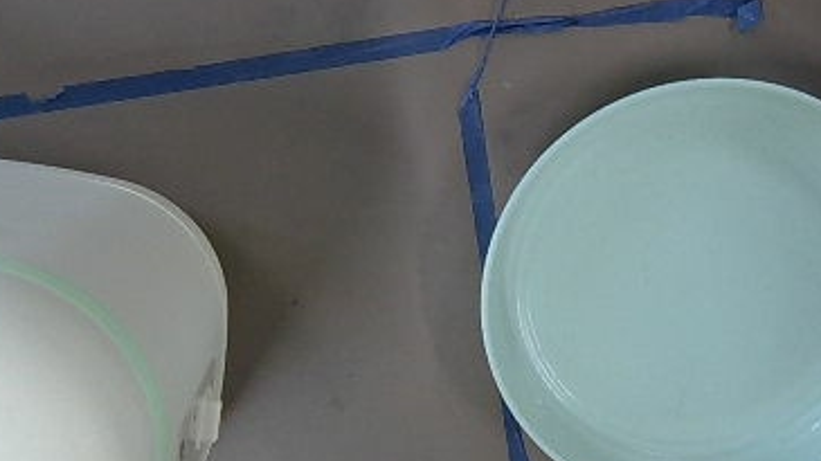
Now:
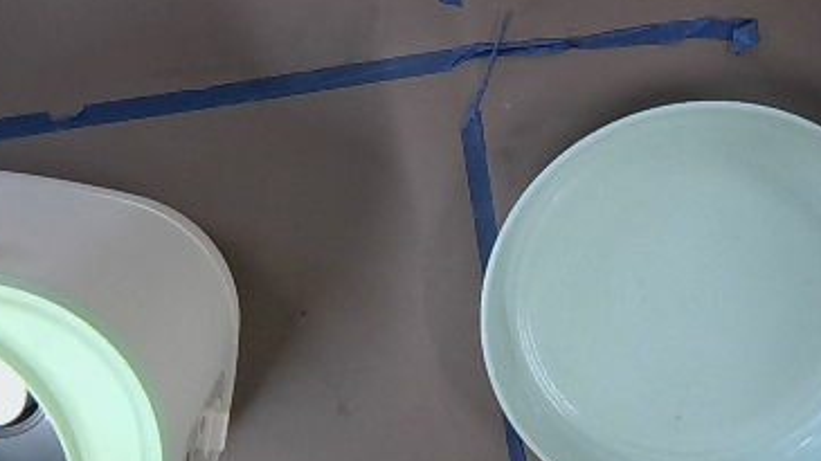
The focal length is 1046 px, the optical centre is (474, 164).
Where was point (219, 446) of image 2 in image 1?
[211, 437]
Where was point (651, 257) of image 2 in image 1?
[654, 240]
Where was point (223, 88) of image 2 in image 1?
[211, 69]
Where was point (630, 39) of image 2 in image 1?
[632, 16]
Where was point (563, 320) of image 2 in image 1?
[564, 306]
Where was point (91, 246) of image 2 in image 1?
[77, 228]
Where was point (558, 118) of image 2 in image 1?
[559, 98]
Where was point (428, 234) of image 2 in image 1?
[424, 220]
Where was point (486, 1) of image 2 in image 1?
out of view
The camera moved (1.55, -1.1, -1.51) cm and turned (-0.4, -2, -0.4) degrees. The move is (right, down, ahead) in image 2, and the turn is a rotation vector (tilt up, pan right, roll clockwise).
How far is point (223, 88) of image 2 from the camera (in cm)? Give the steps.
In image 1: (211, 69)
Lens distortion: small
Corrected for the turn = (211, 69) rotated by (0.4, 2, 0.4) degrees = (250, 61)
Shift in x = 250 - 223 = 27 px
Pixels from centre = 250 - 474 = -224 px
Depth = (focal length * move right - pixels from centre * move ahead) / shift = (1046 * 1.55 - (-224) * (-1.51)) / 27 = (1621.3 - 338.24) / 27 = 1283.06 / 27 = 47.5 cm
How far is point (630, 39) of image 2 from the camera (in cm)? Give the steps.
In image 1: (632, 16)
Lens distortion: small
Corrected for the turn = (632, 16) rotated by (0.4, 2, 0.4) degrees = (671, 9)
Shift in x = 671 - 630 = 41 px
Pixels from centre = 671 - 474 = 197 px
Depth = (focal length * move right - pixels from centre * move ahead) / shift = (1046 * 1.55 - 197 * (-1.51)) / 41 = (1621.3 - (-297.47)) / 41 = 1918.77 / 41 = 46.8 cm
